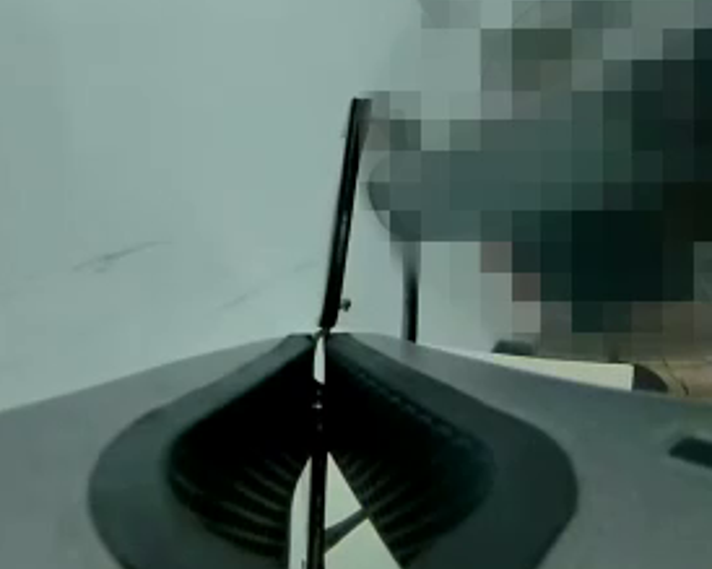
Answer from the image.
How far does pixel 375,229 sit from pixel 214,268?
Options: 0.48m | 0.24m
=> 0.48m
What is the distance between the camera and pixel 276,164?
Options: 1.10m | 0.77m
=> 0.77m
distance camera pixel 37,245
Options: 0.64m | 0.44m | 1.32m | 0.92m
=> 0.44m
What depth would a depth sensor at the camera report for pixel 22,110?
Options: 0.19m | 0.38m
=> 0.38m
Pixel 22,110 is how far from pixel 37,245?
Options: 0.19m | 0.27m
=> 0.19m
